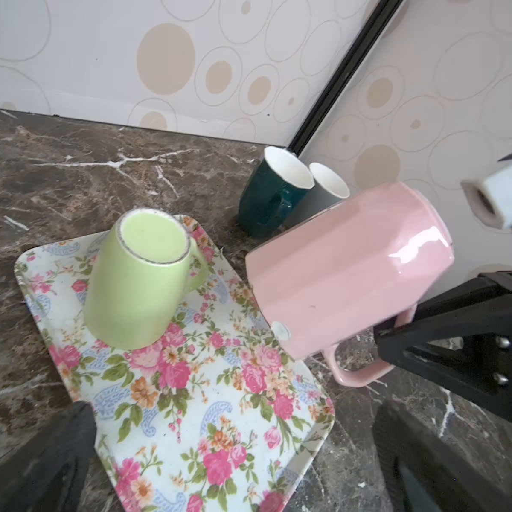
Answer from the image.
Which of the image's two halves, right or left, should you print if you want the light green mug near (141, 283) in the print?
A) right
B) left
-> B) left
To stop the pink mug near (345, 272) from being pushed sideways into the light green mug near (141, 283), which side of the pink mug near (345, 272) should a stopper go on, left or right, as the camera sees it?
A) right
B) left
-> B) left
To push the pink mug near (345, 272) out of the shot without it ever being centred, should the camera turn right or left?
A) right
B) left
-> B) left
